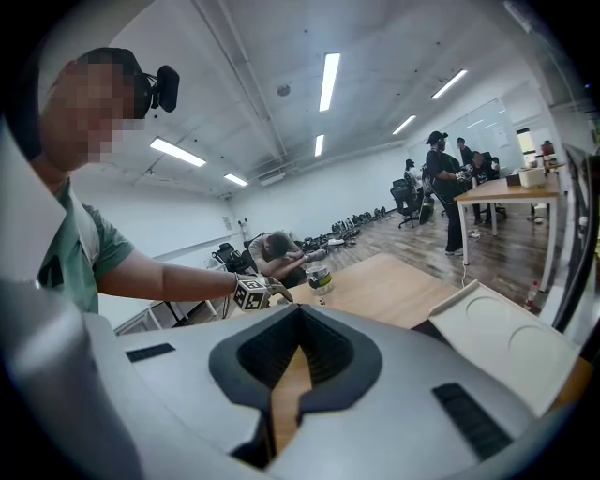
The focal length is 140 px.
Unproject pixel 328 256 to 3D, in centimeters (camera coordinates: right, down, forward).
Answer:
(67.0, 46.8, 337.1)

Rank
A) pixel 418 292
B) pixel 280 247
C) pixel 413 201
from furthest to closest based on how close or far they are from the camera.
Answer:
pixel 413 201
pixel 280 247
pixel 418 292

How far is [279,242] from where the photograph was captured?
1.418 m

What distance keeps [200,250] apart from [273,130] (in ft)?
12.715

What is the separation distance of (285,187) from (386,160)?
4199 millimetres

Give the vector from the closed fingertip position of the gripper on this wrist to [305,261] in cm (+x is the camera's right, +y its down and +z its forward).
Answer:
(5.4, 21.2, 143.8)

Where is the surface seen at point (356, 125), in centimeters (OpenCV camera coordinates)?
(193.2, -388.0, 396.9)

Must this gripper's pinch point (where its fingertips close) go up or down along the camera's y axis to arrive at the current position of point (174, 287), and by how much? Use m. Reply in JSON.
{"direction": "down", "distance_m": 0.085}

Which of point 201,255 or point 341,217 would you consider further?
point 341,217

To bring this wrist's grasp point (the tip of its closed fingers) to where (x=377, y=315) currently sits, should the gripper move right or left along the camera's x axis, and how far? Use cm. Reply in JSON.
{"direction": "right", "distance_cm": 21.6}

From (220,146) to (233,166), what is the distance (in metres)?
1.124

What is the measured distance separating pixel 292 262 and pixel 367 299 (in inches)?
43.49

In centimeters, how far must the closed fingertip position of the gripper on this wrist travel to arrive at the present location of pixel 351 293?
44.7

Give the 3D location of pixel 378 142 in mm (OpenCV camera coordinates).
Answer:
(3003, -3695, 4496)

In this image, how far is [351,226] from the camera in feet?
17.038

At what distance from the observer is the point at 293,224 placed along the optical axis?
5.461 m

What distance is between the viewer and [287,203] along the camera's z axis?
5374mm

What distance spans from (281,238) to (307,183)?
14.134ft

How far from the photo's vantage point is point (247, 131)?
111.40 inches

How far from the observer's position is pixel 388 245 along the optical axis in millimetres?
2567

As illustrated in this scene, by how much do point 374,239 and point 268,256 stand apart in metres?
2.739

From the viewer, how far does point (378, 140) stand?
14.711 ft

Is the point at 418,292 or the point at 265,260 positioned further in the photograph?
the point at 265,260

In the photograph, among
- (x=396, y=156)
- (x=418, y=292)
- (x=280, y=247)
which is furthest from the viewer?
(x=396, y=156)

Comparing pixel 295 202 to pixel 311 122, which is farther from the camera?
pixel 295 202

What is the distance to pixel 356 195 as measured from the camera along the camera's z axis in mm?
5068

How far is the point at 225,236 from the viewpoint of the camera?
488.9cm
